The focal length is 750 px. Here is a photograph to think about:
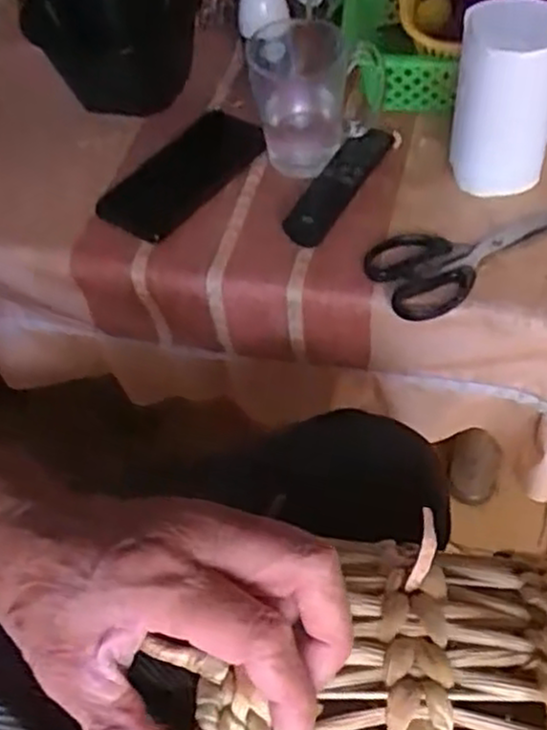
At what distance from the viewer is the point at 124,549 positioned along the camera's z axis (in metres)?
0.261

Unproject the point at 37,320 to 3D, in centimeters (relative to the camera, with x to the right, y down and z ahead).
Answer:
(-22.6, -3.9, 74.5)

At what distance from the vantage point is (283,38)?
0.738 meters

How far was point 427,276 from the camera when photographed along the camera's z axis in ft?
1.952

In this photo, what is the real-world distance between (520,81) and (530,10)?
5.9cm

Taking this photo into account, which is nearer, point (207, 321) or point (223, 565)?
point (223, 565)

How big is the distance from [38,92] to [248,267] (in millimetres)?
359

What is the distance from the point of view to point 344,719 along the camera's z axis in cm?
26.9

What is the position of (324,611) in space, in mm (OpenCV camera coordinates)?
(18, 88, 255)

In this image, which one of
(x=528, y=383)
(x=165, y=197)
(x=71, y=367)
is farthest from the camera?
(x=71, y=367)

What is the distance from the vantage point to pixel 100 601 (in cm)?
25.8

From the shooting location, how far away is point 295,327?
635mm

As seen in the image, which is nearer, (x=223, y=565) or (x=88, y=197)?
(x=223, y=565)

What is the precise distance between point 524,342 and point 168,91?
1.418 ft

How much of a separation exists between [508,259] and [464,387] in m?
0.112

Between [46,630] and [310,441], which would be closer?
[46,630]

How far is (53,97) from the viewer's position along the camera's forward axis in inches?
32.05

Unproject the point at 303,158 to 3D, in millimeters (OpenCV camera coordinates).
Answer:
(28, -180, 693)

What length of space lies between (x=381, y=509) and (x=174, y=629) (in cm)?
25.4

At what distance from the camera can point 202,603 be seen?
0.804 ft

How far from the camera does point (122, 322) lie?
70.0 centimetres

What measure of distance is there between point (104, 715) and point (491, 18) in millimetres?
553

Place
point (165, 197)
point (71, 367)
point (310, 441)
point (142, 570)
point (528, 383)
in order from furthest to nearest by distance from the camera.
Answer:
point (71, 367) → point (165, 197) → point (528, 383) → point (310, 441) → point (142, 570)
